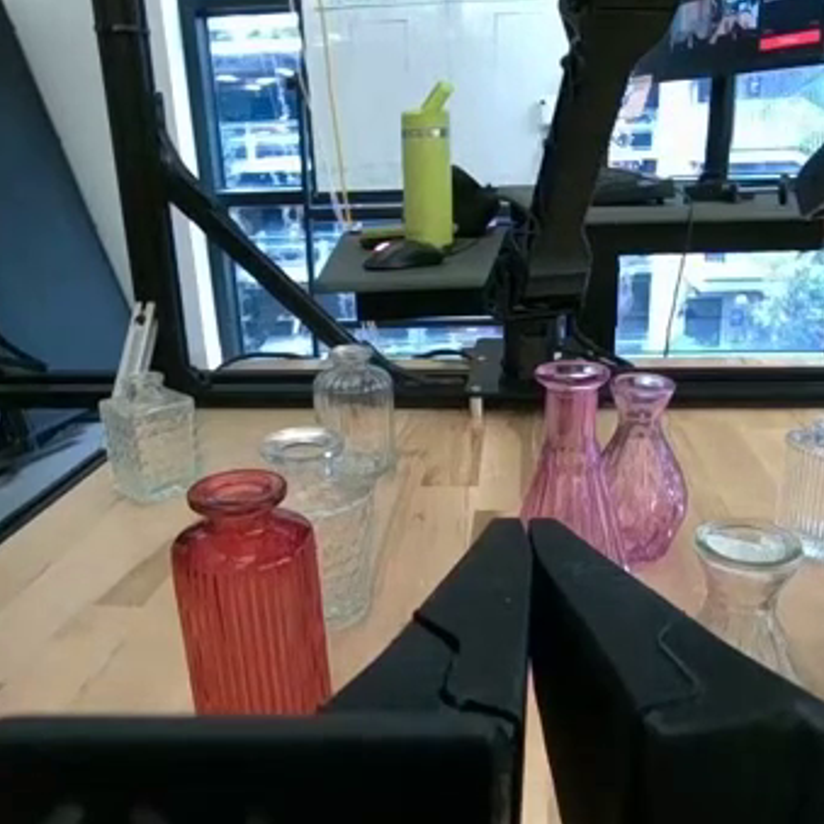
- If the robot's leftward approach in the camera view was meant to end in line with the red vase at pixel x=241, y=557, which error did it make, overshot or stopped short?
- stopped short
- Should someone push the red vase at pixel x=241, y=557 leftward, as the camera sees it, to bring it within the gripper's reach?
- no
